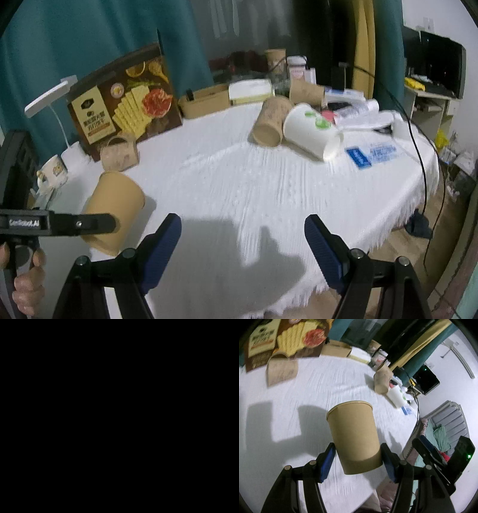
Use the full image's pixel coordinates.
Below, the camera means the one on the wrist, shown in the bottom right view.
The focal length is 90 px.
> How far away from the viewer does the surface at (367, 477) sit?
175 millimetres
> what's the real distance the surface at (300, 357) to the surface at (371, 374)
340 millimetres
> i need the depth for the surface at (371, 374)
418 millimetres
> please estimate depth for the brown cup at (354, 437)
94 millimetres
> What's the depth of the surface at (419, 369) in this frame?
1203 millimetres
